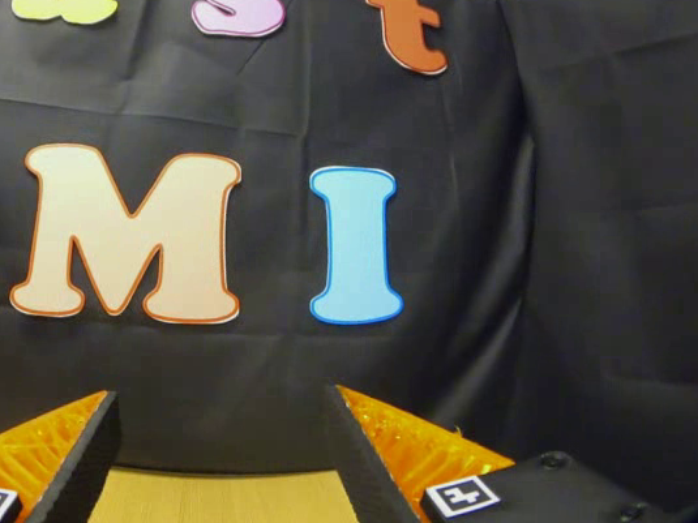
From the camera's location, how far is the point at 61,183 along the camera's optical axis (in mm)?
517

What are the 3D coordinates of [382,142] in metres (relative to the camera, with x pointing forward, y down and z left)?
(0.787, -0.255, -0.074)

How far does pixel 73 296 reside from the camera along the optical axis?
0.524m

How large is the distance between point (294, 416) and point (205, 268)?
331 mm

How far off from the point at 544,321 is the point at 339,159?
64.0 centimetres

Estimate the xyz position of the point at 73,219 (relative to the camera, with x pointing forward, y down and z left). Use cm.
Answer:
(52.6, -6.4, 40.7)

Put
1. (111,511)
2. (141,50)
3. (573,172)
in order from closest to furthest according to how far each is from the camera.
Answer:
(111,511)
(141,50)
(573,172)

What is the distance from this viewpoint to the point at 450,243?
2.713ft

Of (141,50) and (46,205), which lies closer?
(46,205)

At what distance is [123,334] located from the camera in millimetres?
562

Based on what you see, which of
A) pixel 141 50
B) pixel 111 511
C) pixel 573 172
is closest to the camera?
pixel 111 511

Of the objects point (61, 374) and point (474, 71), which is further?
point (474, 71)

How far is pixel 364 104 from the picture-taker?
2.564 feet

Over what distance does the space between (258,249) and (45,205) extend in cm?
35.2

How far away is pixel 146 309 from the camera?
577 millimetres

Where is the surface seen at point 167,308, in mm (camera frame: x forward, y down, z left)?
(590, 86, 269)

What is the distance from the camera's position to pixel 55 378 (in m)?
0.516

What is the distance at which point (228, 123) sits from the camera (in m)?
0.664

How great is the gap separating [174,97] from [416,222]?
0.515 m

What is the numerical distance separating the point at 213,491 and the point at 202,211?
0.550 meters

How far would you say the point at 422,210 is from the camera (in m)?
0.805

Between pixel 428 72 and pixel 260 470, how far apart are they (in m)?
0.980

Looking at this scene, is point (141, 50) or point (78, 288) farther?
point (141, 50)
